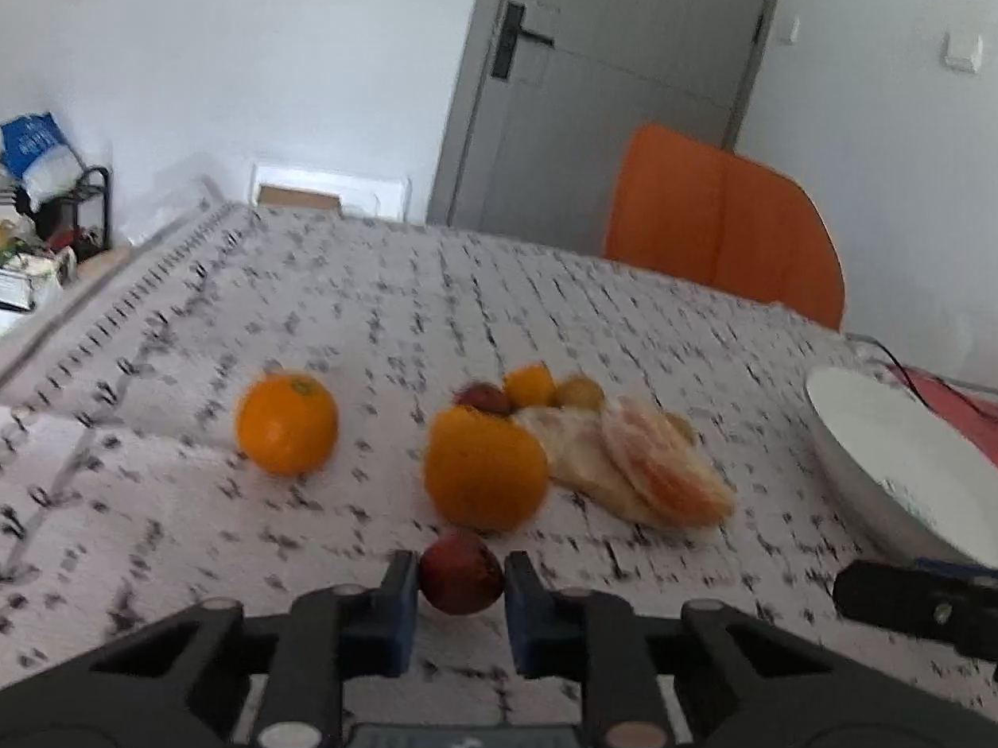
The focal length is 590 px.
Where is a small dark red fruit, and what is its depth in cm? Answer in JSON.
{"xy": [459, 574], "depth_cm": 13.7}
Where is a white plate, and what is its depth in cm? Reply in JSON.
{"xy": [909, 477], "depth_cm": 31.7}
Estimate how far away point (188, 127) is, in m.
1.44
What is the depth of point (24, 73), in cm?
120.8
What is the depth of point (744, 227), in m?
0.83
